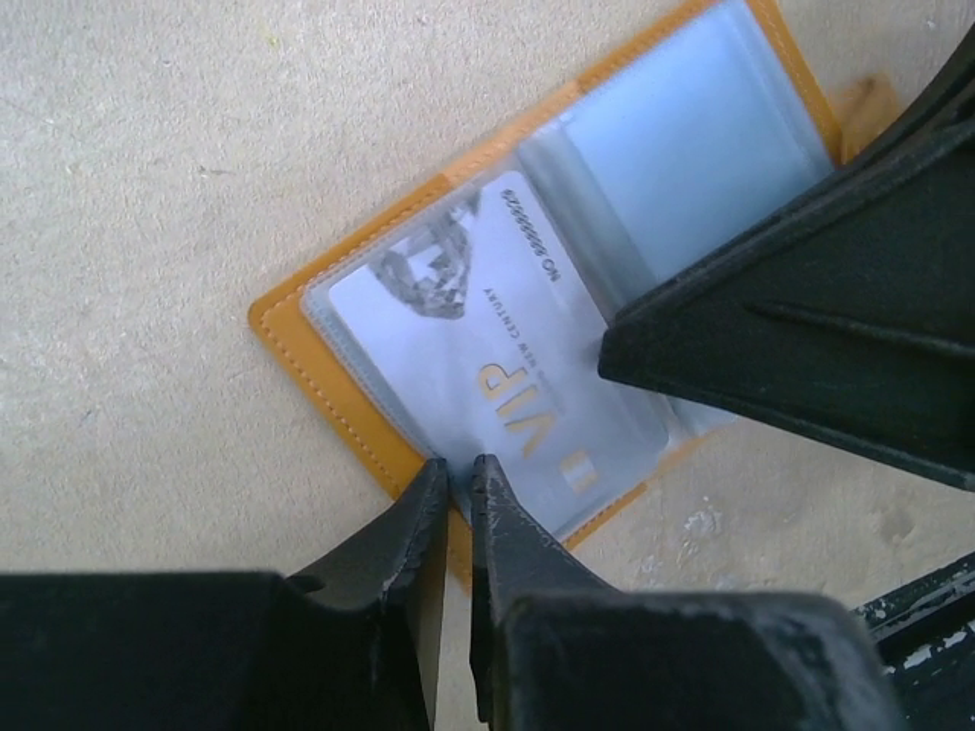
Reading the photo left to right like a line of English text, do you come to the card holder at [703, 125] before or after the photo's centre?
after

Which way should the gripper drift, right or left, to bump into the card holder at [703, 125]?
right

